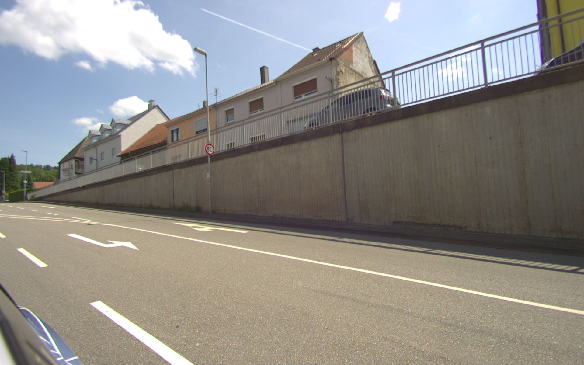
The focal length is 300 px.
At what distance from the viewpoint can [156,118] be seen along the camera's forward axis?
44933 mm

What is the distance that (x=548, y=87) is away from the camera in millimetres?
7136

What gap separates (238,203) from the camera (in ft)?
47.4

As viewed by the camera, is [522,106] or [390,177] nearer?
[522,106]

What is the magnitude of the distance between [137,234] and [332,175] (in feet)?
22.5

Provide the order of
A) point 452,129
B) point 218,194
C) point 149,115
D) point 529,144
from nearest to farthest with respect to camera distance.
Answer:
point 529,144
point 452,129
point 218,194
point 149,115

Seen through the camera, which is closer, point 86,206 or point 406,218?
point 406,218

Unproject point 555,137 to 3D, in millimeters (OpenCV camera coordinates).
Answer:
(6201, -985, 7029)

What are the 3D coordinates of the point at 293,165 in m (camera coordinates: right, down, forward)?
(0.24, -0.64, 12.21)

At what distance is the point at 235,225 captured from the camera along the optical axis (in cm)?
1153

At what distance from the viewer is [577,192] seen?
6765mm

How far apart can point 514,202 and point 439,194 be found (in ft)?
5.69

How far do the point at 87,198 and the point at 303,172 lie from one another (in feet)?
86.9

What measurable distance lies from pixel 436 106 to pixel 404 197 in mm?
2719

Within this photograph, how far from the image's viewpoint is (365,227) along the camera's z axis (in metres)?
9.52

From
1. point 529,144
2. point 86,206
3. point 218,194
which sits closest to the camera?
point 529,144

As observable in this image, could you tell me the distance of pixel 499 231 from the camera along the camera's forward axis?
773cm

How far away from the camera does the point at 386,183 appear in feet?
31.7

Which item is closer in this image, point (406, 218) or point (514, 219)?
point (514, 219)

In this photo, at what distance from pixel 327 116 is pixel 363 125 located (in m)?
2.12

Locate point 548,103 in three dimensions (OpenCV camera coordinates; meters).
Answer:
(6.13, -1.78, 7.12)

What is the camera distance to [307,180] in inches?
462

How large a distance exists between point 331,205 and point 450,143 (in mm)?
4328
